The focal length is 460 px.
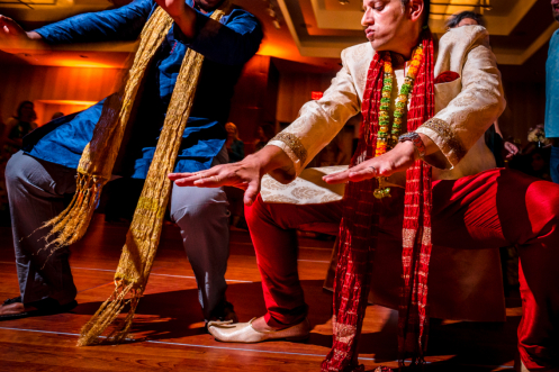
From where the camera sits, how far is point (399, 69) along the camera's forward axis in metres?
1.47

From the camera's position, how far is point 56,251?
162cm

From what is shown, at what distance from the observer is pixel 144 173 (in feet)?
5.33

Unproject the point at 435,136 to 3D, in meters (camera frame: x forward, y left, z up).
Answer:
(1.11, -0.37, 0.12)

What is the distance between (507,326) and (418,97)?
3.61ft

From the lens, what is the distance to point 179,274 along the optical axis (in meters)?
2.61

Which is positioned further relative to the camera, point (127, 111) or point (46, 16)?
point (46, 16)

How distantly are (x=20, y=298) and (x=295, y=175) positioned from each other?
109 centimetres

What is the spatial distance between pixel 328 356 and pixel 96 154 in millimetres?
975

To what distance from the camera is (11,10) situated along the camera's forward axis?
25.7 ft

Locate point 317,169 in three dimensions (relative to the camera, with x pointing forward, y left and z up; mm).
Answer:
(1474, -121, 55)

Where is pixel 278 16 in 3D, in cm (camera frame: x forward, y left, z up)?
(728, 2, 273)

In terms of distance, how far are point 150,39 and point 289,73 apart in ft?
29.5

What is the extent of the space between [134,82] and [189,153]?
330 mm

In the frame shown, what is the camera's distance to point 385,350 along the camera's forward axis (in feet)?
4.93

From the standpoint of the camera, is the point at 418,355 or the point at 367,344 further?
the point at 367,344

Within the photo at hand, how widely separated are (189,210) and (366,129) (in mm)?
619

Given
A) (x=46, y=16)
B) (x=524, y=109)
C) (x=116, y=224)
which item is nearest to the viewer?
(x=116, y=224)

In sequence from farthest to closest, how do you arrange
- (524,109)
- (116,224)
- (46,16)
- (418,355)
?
1. (524,109)
2. (46,16)
3. (116,224)
4. (418,355)

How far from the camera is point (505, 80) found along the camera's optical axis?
32.2 feet

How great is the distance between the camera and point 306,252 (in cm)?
427

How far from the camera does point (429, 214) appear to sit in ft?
4.06

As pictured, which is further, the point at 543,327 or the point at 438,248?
the point at 438,248
